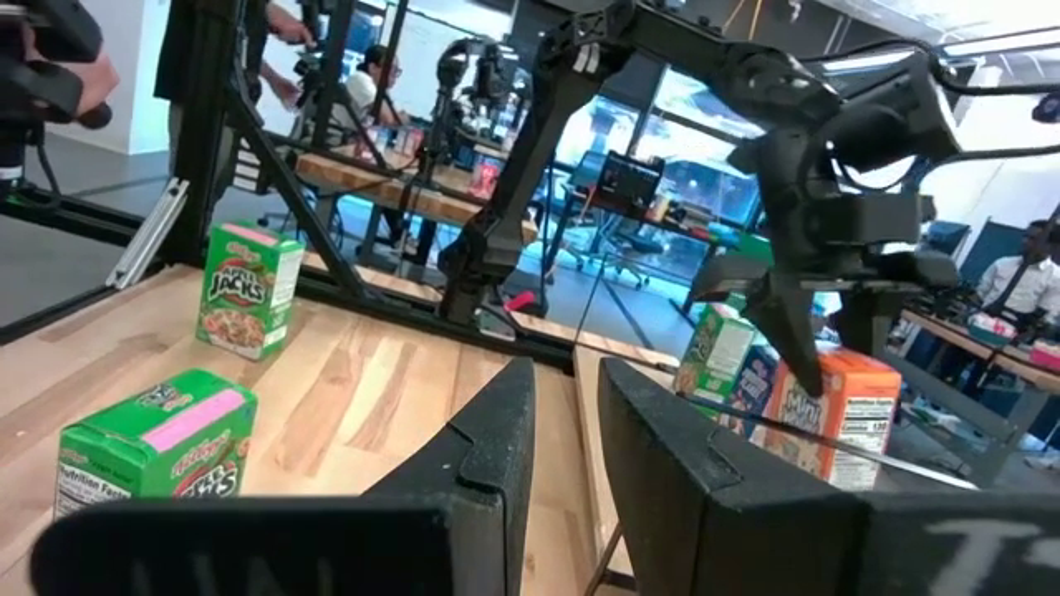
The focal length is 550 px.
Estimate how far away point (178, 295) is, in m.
0.61
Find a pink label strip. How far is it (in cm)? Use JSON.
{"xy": [168, 436], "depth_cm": 23.7}
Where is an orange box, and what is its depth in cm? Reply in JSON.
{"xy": [848, 416], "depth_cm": 36.6}
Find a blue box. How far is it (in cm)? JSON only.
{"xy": [749, 398], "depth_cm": 52.4}
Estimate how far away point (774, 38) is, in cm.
415.8
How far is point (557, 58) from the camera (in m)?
0.61
